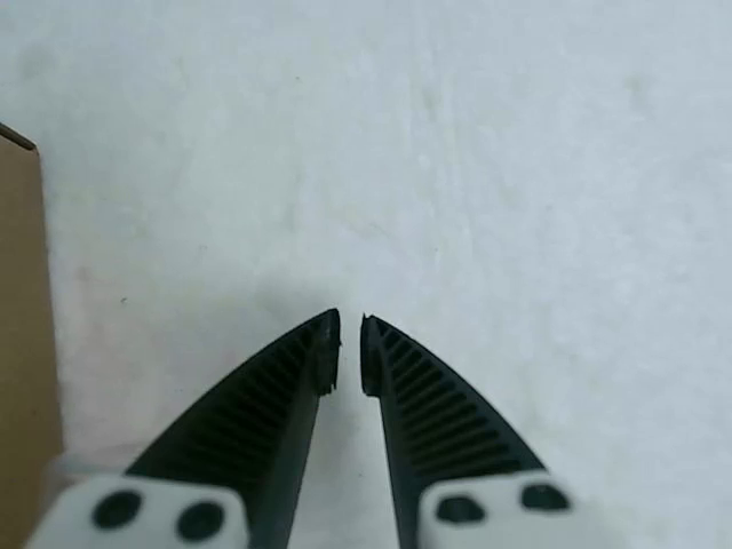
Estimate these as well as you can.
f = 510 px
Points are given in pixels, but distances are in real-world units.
Measured point to point, the spot at (206,29) and the spot at (455,319) are 11.3 cm apart.
The spot at (231,195) is at a depth of 14.9 cm.
Seen from the camera, the spot at (455,319) lies at a depth of 14.2 cm.
Along the camera's viewing axis, the spot at (219,423) is 9.3 cm out.
The straight-line distance between the spot at (506,375) and the spot at (167,64) is 13.3 cm.
In the depth comparison of the spot at (286,365) and the spot at (506,375), the closer one is the spot at (286,365).
The vector from the spot at (286,365) to the spot at (219,423) has a length of 2.1 cm.
